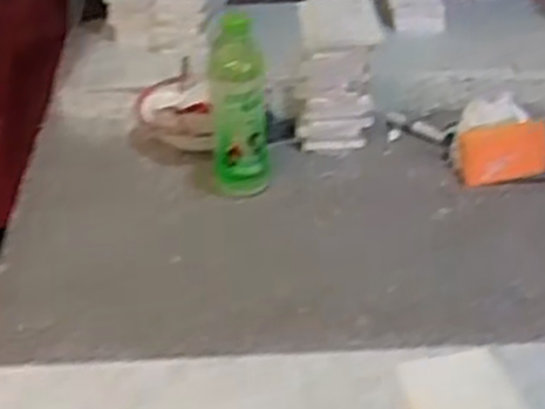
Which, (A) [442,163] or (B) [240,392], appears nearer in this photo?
(B) [240,392]

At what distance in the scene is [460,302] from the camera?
3.017 feet

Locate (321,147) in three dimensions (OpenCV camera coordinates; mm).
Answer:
(62, -73, 1177)

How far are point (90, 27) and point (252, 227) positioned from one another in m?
0.66

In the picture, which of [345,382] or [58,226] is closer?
[345,382]

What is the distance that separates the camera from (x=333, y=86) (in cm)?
113.8

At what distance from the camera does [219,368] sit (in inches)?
32.16

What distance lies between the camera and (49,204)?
109.0cm

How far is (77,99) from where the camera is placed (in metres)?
1.27

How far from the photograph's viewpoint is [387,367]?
81.2cm

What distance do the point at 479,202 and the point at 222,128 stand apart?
31.2 centimetres

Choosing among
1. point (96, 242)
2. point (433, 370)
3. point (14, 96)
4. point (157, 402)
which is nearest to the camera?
point (433, 370)

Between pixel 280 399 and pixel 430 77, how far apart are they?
70.5 cm

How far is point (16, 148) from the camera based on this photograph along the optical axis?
5.239ft

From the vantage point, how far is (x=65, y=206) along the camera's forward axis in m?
1.07

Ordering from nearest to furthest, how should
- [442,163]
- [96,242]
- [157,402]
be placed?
[157,402] < [96,242] < [442,163]

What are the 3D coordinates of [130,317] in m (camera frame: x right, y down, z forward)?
(-0.137, 0.109, 0.882)

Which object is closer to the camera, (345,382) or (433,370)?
(433,370)

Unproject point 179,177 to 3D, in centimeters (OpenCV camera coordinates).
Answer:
(-11.3, -3.3, 112.3)

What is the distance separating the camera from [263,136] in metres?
1.05

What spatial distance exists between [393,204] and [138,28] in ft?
1.80

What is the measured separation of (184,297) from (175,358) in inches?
3.91

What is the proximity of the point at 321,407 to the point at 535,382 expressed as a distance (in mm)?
191
